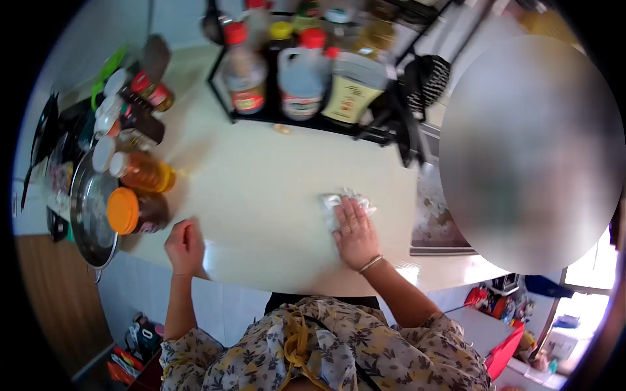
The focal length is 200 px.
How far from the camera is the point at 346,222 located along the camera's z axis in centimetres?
41.1

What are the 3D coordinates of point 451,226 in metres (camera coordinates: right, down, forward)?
(0.545, 0.106, 0.687)

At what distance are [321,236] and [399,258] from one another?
0.216 m

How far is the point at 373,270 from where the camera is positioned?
374mm

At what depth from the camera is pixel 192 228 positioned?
0.364 metres

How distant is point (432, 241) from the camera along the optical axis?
665mm

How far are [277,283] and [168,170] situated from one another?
1.210 ft

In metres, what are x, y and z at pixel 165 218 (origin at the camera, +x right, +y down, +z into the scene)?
(-0.350, 0.039, 0.358)

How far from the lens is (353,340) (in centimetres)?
19.9

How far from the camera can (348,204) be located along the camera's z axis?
41.5 centimetres

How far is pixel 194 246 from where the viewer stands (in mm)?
356

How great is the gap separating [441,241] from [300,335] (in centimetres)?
68.8

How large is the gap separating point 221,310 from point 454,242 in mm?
1484

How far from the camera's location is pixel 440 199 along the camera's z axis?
0.677 metres

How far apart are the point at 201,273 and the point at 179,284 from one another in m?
0.065

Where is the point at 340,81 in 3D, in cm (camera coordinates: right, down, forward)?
(3.2, -17.6, 25.5)

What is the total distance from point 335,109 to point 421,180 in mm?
483

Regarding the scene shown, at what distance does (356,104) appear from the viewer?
304mm
